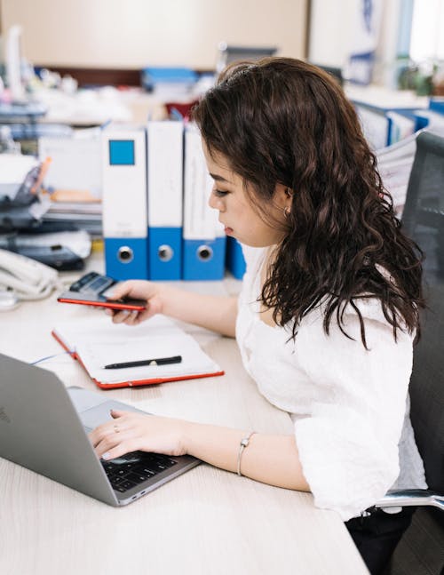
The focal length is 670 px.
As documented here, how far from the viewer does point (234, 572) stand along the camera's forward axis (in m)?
0.71

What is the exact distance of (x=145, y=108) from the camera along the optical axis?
446cm

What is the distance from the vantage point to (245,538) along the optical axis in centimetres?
76

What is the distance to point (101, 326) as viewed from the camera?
1.32 metres

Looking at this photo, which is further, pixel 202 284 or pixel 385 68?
pixel 385 68

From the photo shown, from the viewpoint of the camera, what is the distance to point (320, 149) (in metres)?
0.85

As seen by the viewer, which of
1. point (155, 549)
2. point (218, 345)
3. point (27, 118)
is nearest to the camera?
point (155, 549)

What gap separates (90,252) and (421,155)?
0.92m

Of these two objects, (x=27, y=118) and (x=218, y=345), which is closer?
(x=218, y=345)

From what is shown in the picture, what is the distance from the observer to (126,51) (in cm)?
513

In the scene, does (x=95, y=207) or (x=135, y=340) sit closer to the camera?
(x=135, y=340)

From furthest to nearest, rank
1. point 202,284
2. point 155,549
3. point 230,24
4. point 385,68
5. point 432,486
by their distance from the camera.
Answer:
point 230,24, point 385,68, point 202,284, point 432,486, point 155,549

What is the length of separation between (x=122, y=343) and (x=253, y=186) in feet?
1.58

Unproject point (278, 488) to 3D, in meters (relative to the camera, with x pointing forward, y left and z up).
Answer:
(0.86, -0.07, -0.26)

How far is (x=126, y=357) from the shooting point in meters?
1.18

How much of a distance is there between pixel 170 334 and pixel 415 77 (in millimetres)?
2726

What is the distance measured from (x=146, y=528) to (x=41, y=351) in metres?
0.53

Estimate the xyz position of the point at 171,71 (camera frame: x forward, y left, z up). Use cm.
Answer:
(487, 37, 158)

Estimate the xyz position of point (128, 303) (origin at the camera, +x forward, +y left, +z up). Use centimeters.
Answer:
(128, 18, -3)

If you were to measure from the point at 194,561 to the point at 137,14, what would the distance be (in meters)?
4.96

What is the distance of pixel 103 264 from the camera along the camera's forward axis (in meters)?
1.74

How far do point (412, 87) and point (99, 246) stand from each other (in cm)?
244

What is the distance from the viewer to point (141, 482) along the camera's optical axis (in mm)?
851
